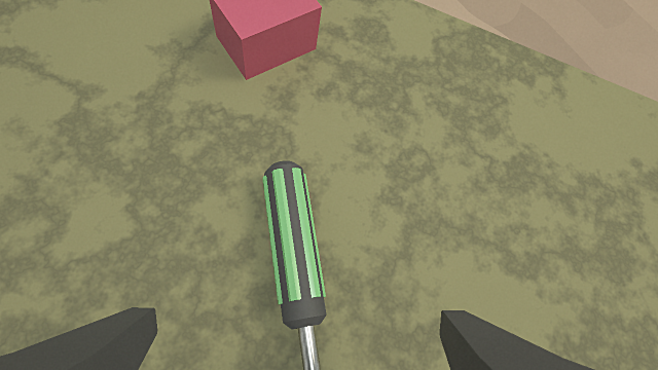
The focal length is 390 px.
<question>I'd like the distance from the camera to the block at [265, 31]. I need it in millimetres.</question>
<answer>177 mm.</answer>
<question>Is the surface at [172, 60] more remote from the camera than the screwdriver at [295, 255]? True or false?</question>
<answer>True.</answer>
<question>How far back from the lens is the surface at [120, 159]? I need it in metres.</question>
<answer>0.176 m.</answer>
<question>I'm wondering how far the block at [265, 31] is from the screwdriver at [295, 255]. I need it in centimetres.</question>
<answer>10.2 cm.</answer>
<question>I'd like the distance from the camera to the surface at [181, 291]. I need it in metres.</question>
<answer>0.159 m.</answer>
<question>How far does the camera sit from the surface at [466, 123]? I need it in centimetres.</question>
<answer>20.7 cm.</answer>
